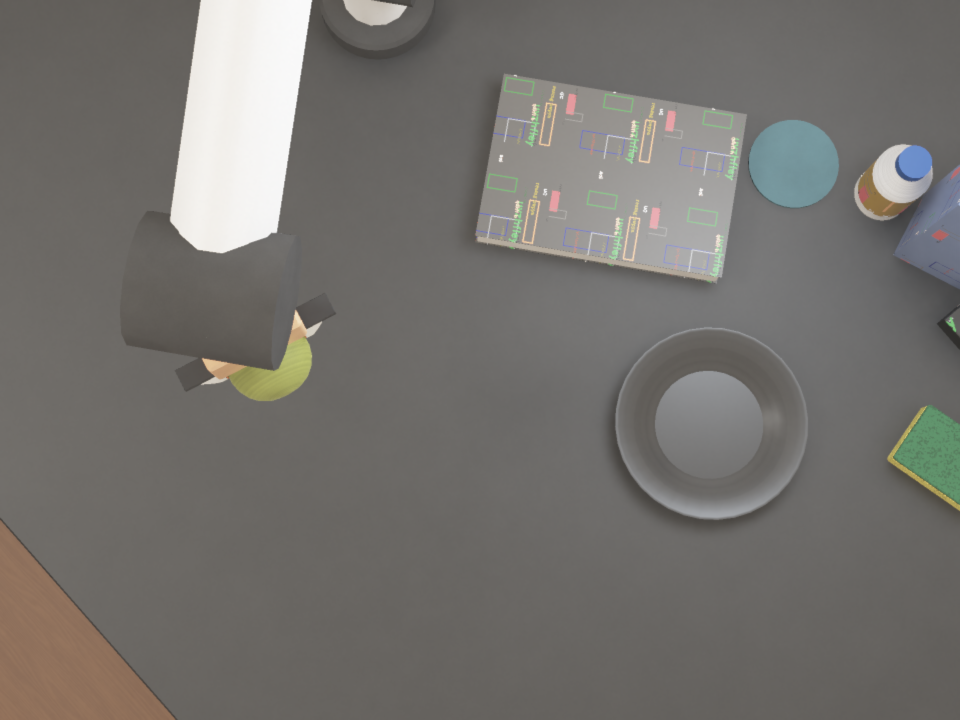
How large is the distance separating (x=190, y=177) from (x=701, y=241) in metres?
0.668

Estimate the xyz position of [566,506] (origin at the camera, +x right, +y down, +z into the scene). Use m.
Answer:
(0.082, 0.138, 1.489)

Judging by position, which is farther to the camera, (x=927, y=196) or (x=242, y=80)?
(x=927, y=196)

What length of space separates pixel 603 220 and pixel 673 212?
6.7cm

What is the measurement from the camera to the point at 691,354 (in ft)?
4.912

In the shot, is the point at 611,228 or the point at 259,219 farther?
the point at 611,228

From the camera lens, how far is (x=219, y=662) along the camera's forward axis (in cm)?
146.9

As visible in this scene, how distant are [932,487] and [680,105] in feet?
1.417

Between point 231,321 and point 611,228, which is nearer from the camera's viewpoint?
point 231,321

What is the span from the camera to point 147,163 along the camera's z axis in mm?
1533

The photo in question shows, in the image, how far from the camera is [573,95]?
4.955ft

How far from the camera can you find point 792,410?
4.873 feet

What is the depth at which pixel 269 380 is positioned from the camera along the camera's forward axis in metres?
1.198

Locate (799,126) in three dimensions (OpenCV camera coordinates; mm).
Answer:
(311, -227, 1535)

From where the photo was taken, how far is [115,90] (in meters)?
1.543

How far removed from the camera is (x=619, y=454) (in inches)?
58.90

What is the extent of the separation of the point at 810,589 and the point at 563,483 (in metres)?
0.252
